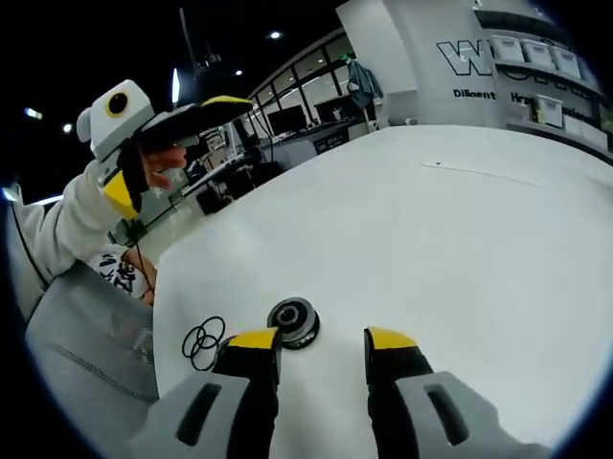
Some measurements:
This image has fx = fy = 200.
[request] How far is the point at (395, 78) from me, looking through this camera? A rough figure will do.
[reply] 165 cm
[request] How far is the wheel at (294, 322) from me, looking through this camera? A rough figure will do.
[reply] 14 cm
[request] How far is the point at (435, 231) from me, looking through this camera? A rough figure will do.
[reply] 20 cm
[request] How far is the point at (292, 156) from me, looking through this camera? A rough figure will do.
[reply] 226 cm
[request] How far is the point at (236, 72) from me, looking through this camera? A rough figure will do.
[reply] 291 cm
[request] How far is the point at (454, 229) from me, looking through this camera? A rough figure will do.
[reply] 19 cm
